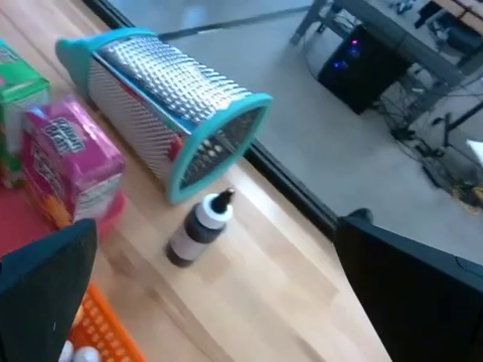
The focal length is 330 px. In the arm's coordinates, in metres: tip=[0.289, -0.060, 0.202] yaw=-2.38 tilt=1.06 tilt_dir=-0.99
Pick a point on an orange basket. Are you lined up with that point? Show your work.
Orange basket: at (98, 332)
Spot straight below the gripper: (126, 354)
Offset right in the image ≈ -0.028 m
Offset up in the image ≈ 0.007 m
Image right, in the arm's axes = (cos(yaw), sin(yaw)) = (cos(-2.38), sin(-2.38)) = (-0.724, -0.690)
Image up, in the arm's axes = (-sin(yaw), cos(yaw)) = (0.690, -0.724)
Move = offset right × image right + offset up × image up = -0.028 × (-0.724, -0.690) + 0.007 × (0.690, -0.724) = (0.025, 0.014) m
Goal = tip + move = (0.289, -0.060) + (0.025, 0.014) = (0.314, -0.046) m
Length of the move = √(0.025² + 0.014²) = 0.029 m
Lined up (within 0.02 m)? 0.029 ≥ 0.02, so no
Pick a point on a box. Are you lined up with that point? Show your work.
Box: at (72, 160)
Spot straight below the gripper: (126, 354)
Offset right in the image ≈ -0.066 m
Offset up in the image ≈ 0.090 m
Image right, in the arm's axes = (cos(yaw), sin(yaw)) = (cos(-2.38), sin(-2.38)) = (-0.724, -0.690)
Image up, in the arm's axes = (-sin(yaw), cos(yaw)) = (0.690, -0.724)
Move = offset right × image right + offset up × image up = -0.066 × (-0.724, -0.690) + 0.090 × (0.690, -0.724) = (0.110, -0.020) m
Goal = tip + move = (0.289, -0.060) + (0.110, -0.020) = (0.399, -0.080) m
Length of the move = √(0.110² + (-0.020)²) = 0.112 m
Lined up (within 0.02 m)? 0.112 ≥ 0.02, so no
